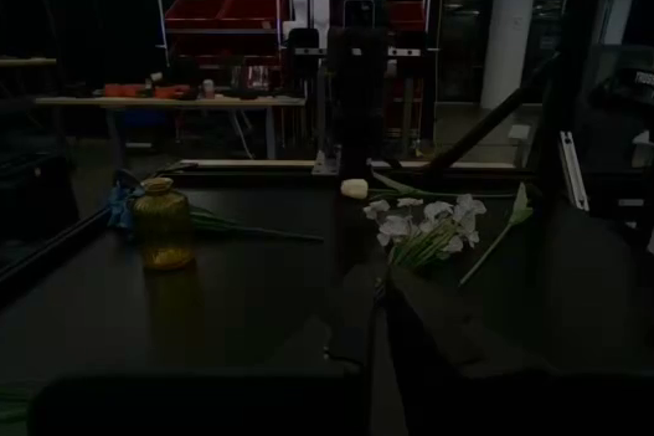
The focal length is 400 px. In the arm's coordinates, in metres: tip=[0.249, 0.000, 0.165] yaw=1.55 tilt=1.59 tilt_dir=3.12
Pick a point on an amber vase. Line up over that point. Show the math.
Amber vase: pixel (163, 220)
Spot straight below the gripper: below the picture
Gap right in the picture ≈ -0.213 m
Gap up in the picture ≈ 0.318 m
Picture right, in the arm's axes = (cos(yaw), sin(yaw)) = (cos(1.55), sin(1.55)) = (0.021, 1.000)
Picture up, in the arm's axes = (-sin(yaw), cos(yaw)) = (-1.000, 0.021)
Move = gap right · picture right + gap up · picture up = -0.213 · (0.021, 1.000) + 0.318 · (-1.000, 0.021) = (-0.322, -0.206) m
New position = tip + move = (0.249, 0.000) + (-0.322, -0.206) = (-0.073, -0.206) m
Length of the move = √((-0.322)² + (-0.206)²) = 0.382 m
Lined up before the move (within 0.02 m)? 0.382 ≥ 0.02, so no
